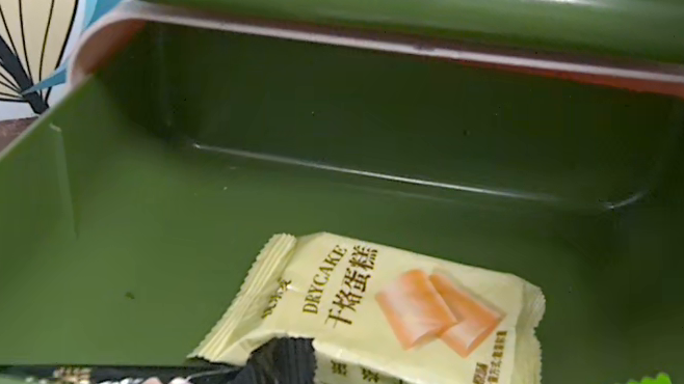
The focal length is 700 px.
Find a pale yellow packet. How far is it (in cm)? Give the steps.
Position in the image: (421, 328)
Edges: (240, 291), (540, 358)
Size in the image = √((540 − 240)² + (358 − 291)²) = 307 px
Physical size ≈ 8.4 cm
Depth = focal length × physical size ÷ size in the image = 700 × 8.4 ÷ 307 = 19.2 cm
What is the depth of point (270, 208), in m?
0.238
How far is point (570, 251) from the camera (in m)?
0.242
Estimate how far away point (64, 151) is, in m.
0.192
